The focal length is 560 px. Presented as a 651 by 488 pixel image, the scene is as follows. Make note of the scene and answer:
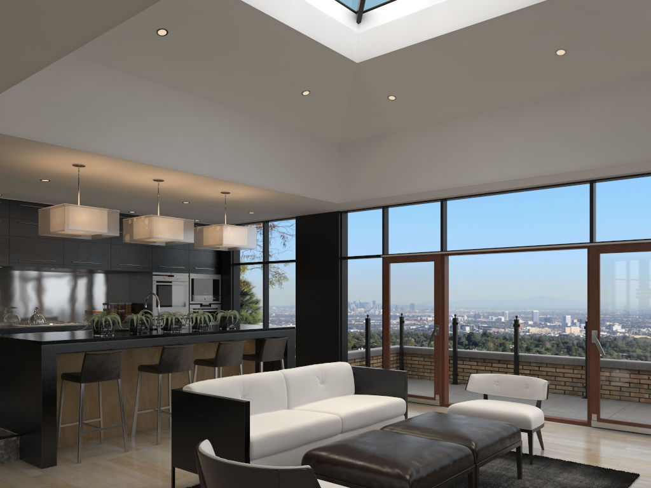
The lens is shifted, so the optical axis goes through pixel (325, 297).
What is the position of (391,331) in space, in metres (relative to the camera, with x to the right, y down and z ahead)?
(0.93, 0.47, 7.84)

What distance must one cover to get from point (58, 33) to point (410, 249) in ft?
18.4

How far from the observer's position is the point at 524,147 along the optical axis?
20.1 ft

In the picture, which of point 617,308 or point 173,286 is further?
point 173,286

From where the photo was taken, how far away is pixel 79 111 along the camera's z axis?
4950mm

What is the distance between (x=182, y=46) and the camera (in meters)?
5.11

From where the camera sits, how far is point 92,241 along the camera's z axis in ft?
27.1

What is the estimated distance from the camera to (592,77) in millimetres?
5531

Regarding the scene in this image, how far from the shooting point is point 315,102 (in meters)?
6.56

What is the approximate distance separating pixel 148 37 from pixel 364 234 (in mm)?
4184

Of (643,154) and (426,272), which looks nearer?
(643,154)

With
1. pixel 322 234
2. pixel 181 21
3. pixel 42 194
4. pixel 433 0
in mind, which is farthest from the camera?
pixel 322 234

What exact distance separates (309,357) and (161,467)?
14.0 feet

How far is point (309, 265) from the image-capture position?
879cm

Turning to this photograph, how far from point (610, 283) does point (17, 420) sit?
604 centimetres

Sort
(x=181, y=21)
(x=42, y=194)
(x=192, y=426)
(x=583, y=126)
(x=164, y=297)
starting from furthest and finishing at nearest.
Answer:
(x=164, y=297) → (x=42, y=194) → (x=583, y=126) → (x=181, y=21) → (x=192, y=426)

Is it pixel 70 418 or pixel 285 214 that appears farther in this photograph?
pixel 285 214

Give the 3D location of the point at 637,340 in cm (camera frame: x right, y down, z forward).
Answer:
(328, 45, 589)

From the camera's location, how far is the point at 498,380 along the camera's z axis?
5.55 m

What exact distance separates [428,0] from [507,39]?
0.84 metres

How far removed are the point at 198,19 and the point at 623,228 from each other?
4.77 metres

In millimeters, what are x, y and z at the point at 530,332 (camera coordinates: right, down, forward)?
(3107, 529, 8505)

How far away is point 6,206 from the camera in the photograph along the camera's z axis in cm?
735
